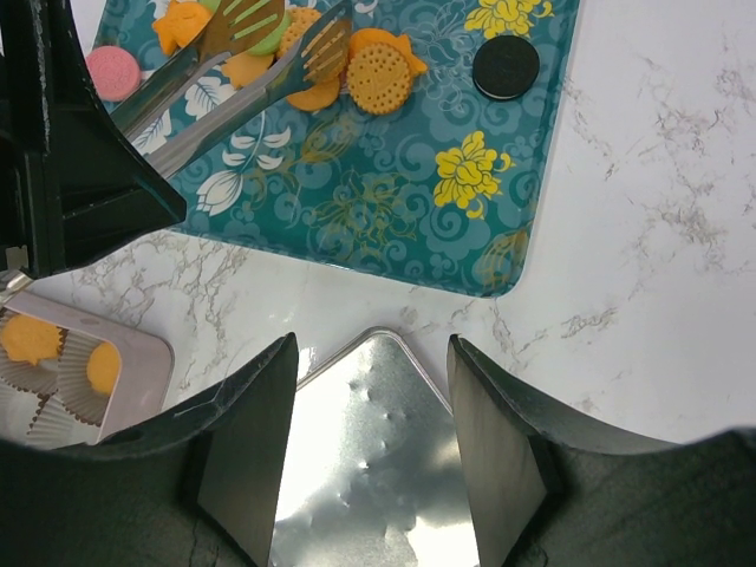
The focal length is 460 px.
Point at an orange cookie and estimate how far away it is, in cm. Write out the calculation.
Pixel: (379, 77)
Endpoints: (379, 43), (379, 113)
Span in the image = 113 - 43 = 70 px
Physical span: about 4.7 cm
Distance = focal length * physical span / span in the image = 460 * 4.7 / 70 = 30.9 cm
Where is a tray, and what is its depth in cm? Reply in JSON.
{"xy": [334, 186], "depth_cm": 34.8}
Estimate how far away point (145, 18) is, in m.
0.392
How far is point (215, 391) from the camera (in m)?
0.099
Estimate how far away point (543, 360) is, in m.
0.315
